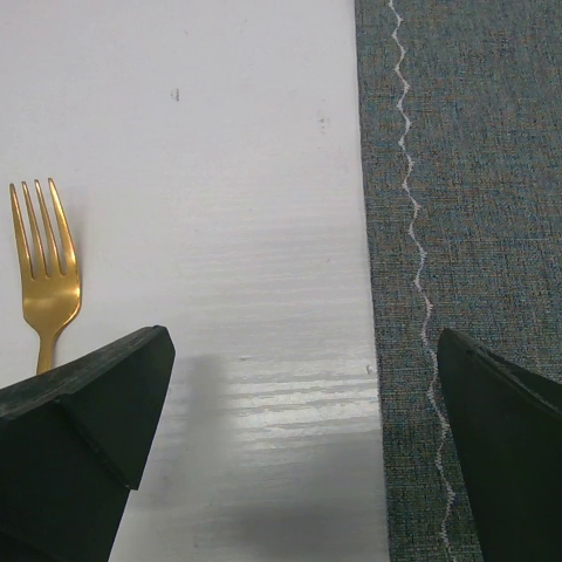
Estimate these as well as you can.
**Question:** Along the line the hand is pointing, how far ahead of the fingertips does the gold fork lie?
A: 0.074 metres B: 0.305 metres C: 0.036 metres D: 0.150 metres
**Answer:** C: 0.036 metres

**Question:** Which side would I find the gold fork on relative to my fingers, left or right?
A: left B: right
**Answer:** A: left

